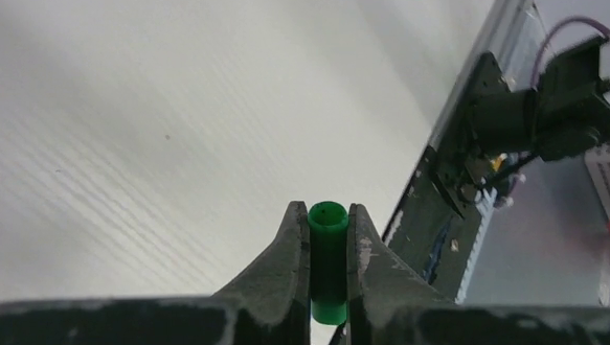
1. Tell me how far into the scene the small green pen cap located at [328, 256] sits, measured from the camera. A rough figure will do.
4 inches
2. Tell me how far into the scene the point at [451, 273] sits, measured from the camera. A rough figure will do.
16 inches
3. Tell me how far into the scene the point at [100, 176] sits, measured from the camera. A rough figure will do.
9 inches
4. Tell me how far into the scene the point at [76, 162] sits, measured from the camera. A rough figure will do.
8 inches
